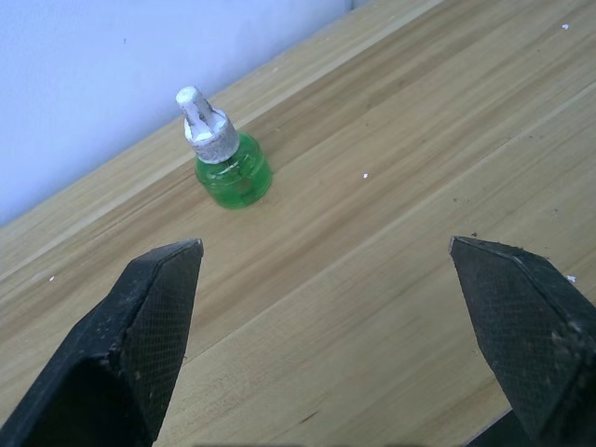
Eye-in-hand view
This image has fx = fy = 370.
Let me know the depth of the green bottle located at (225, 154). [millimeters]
The depth is 209 millimetres.

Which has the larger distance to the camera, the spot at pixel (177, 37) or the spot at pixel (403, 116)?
The spot at pixel (177, 37) lies farther out.

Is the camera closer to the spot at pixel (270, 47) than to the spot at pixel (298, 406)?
no

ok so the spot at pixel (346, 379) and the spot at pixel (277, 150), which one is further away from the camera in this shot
The spot at pixel (277, 150) is deeper.

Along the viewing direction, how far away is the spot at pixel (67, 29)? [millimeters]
The spot at pixel (67, 29) sits about 268 millimetres away.

